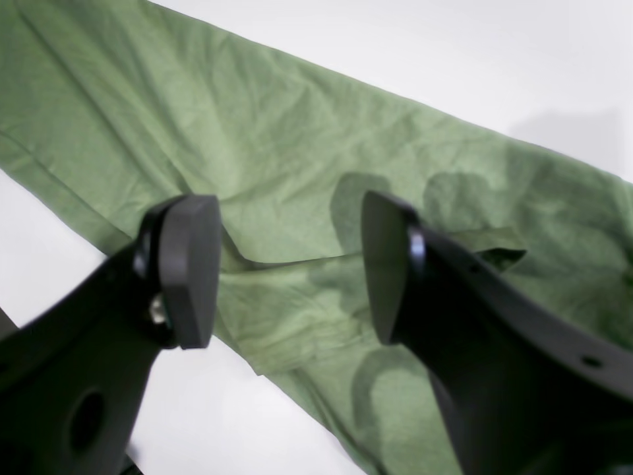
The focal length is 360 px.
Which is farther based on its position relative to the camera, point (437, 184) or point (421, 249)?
point (437, 184)

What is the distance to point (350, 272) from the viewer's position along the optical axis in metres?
0.237

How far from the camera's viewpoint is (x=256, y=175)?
0.252m

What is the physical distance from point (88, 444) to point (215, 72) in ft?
0.868

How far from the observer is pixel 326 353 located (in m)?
0.241

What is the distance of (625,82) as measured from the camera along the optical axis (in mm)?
212

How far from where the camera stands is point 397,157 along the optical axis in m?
0.233

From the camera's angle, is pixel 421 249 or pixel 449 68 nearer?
pixel 421 249

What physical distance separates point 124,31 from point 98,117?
0.074 m

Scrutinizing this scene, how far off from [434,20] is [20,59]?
374 millimetres

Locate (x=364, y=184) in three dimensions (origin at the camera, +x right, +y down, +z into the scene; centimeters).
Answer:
(3.0, -3.4, 23.7)

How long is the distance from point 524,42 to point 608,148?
77mm

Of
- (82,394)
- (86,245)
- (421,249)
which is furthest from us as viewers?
(86,245)

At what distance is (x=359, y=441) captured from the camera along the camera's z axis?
0.241m

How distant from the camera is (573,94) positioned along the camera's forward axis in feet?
0.711

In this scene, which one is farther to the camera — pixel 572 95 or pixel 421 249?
pixel 572 95

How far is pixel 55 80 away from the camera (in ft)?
1.021

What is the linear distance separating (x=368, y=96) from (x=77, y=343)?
0.732 feet

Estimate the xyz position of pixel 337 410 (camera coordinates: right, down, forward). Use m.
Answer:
(0.014, 0.115, 0.242)

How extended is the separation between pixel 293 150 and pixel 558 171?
0.155 metres

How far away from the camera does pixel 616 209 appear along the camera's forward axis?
20.4 cm

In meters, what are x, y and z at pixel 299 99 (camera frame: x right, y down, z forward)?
(-0.013, -0.096, 0.250)

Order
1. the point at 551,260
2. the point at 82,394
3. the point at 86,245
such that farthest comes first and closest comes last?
the point at 86,245 → the point at 551,260 → the point at 82,394
